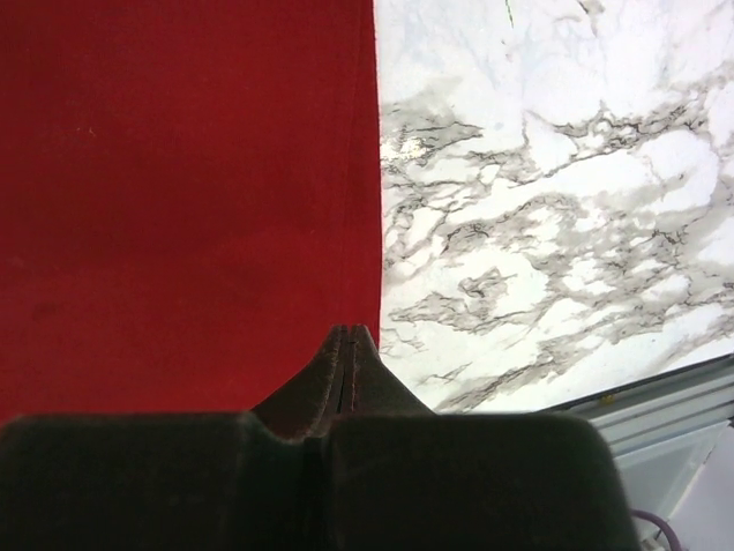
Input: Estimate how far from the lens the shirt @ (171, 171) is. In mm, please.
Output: The shirt @ (171, 171) sits about 163 mm away.
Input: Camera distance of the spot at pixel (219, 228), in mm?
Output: Its depth is about 179 mm.
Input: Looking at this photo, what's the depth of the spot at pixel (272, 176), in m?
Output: The spot at pixel (272, 176) sits about 0.175 m away.
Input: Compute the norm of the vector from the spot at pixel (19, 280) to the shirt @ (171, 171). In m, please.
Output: Somewhere around 0.070 m.
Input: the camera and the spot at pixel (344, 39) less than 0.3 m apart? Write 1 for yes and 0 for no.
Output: 1
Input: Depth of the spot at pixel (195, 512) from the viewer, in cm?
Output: Around 3.0 cm.
